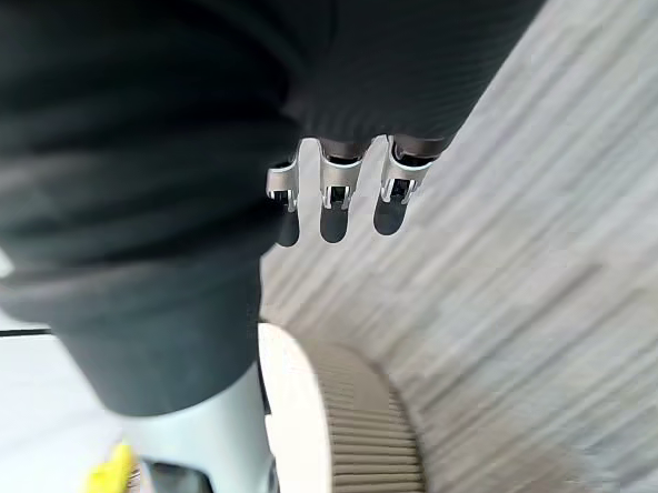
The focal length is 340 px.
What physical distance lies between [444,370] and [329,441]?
0.283 metres

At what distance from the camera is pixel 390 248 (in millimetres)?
904

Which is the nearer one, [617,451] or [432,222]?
[617,451]

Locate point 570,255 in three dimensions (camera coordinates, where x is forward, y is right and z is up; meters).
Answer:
(0.597, 0.408, -0.017)

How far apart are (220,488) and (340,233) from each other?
14.0 centimetres

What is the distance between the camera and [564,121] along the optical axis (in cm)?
68.2

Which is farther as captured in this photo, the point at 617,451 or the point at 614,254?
the point at 614,254

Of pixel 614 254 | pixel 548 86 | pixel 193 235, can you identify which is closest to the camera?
pixel 193 235

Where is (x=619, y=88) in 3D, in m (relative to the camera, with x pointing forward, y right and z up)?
(0.628, 0.507, 0.276)

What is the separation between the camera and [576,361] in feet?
1.777

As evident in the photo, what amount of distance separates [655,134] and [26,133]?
0.781m

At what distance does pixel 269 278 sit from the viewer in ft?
4.403

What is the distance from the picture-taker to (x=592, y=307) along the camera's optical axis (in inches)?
21.66

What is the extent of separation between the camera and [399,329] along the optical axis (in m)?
0.804

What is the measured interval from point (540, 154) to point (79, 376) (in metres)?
1.381

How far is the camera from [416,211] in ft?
2.888

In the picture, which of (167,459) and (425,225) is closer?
(167,459)

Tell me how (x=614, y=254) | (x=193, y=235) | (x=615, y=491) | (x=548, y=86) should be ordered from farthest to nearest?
1. (x=548, y=86)
2. (x=614, y=254)
3. (x=615, y=491)
4. (x=193, y=235)

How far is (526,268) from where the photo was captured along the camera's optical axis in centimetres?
64.3

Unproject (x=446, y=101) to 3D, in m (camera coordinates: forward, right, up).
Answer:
(0.074, 0.024, 0.030)

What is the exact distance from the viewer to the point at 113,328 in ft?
0.172

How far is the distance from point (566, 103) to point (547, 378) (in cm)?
51.5

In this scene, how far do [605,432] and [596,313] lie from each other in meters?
0.172
